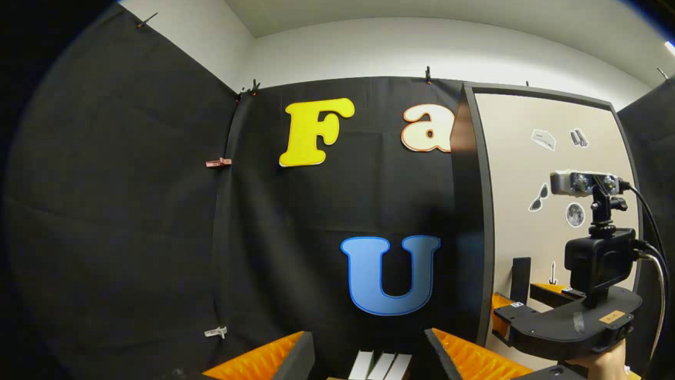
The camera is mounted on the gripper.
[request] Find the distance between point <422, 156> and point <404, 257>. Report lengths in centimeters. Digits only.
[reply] 39.3
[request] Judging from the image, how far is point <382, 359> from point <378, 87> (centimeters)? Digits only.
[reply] 104.2
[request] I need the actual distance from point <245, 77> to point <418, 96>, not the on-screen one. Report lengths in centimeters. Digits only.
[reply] 87.3
